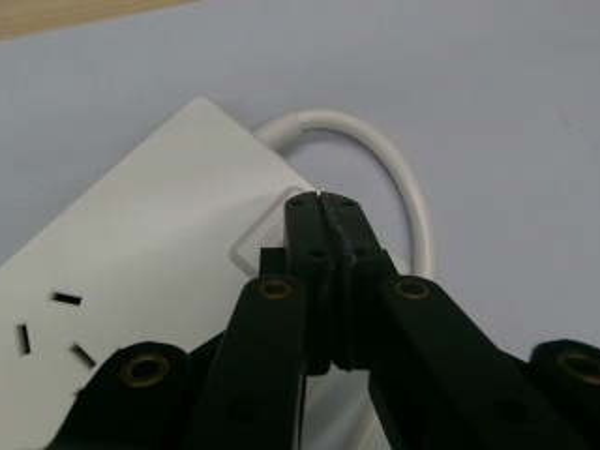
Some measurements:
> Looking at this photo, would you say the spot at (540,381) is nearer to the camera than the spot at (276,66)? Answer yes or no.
yes
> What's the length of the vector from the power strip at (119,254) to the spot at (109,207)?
approximately 1.4 centimeters
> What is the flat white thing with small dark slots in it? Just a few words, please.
a power strip
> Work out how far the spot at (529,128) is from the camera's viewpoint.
approximately 16.3 centimeters
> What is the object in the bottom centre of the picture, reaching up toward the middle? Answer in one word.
gripper
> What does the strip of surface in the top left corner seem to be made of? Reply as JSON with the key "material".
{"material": "wood"}
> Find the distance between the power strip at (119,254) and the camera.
approximately 11.0 centimeters
